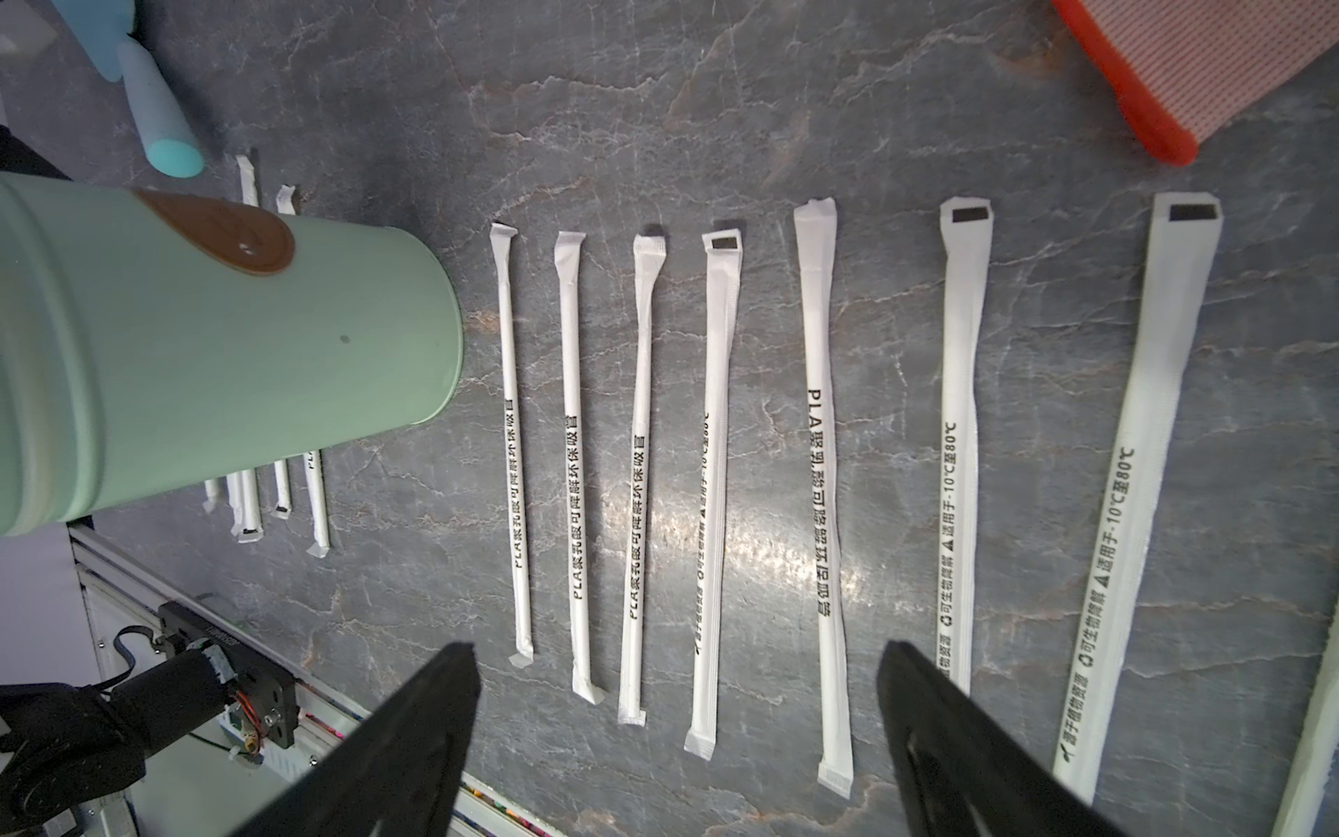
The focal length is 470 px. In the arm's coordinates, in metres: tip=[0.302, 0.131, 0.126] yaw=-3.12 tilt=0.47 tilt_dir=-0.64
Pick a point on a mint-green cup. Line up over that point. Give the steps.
Mint-green cup: pixel (183, 370)
Going straight down, the gripper lands at: (776, 487)
Error right in the picture ≈ -0.174 m
Error up in the picture ≈ 0.050 m
Picture right, in the arm's axes = (cos(yaw), sin(yaw)) = (cos(-3.12), sin(-3.12)) = (-1.000, -0.022)
Picture up, in the arm's axes = (-sin(yaw), cos(yaw)) = (0.022, -1.000)
Move = error right * picture right + error up * picture up = -0.174 * (-1.000, -0.022) + 0.050 * (0.022, -1.000) = (0.175, -0.046) m
New position = tip + move = (0.302, 0.131) + (0.175, -0.046) = (0.477, 0.085) m
Distance to move = sqrt(0.175^2 + (-0.046)^2) = 0.181 m
Lined up before the move (within 0.02 m)? 0.181 >= 0.02, so no
